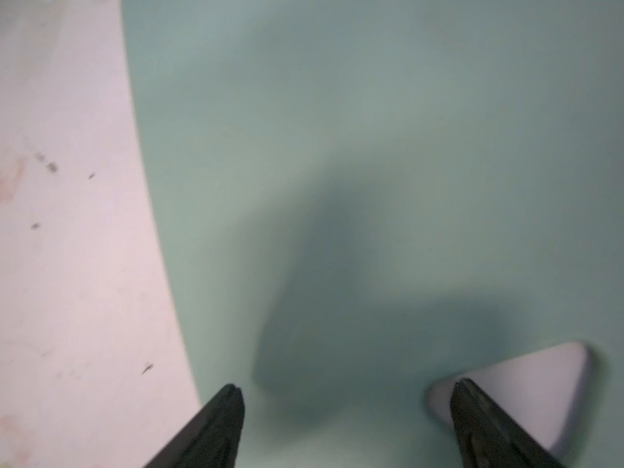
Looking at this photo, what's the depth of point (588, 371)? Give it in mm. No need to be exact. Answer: About 81 mm.
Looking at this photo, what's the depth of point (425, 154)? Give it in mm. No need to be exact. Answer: About 107 mm.
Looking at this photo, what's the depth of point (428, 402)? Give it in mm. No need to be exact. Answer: About 94 mm.
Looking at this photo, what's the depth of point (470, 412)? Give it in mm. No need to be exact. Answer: About 75 mm.
